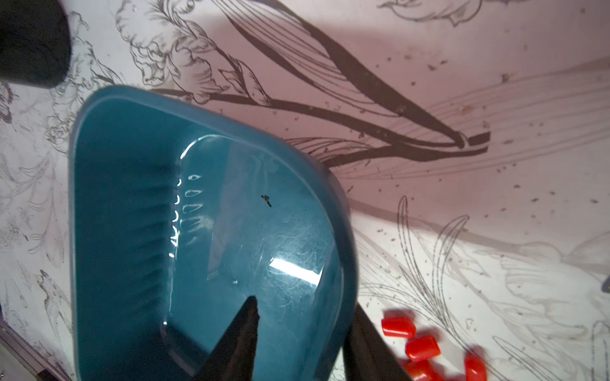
**how far to the screw protection sleeves at pixel (422, 348) from gripper tips in each direction
Answer in a sentence.**
To bring the fingertips to the screw protection sleeves at pixel (422, 348), the gripper must move 72 mm right, 48 mm down and 11 mm forward.

**how far to the storage box at pixel (98, 204) from gripper tips in each direction
Answer in a sentence.**
To bring the fingertips to the storage box at pixel (98, 204), the gripper must move 137 mm left, 13 mm up and 61 mm forward.

